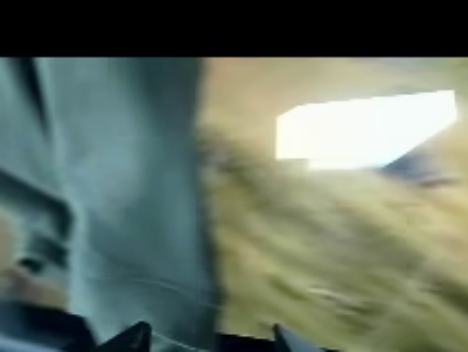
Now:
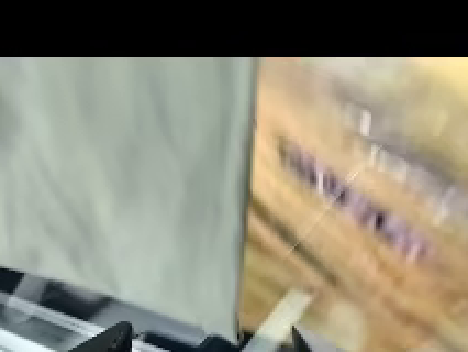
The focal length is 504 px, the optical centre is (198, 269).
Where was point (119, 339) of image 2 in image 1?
on the gripper
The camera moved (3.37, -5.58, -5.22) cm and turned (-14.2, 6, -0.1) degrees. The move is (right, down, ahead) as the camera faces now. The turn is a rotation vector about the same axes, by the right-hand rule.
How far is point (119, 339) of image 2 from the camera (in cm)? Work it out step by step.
Match in image 1: it moves with the camera, so can't triangulate
Depth: about 14.9 cm
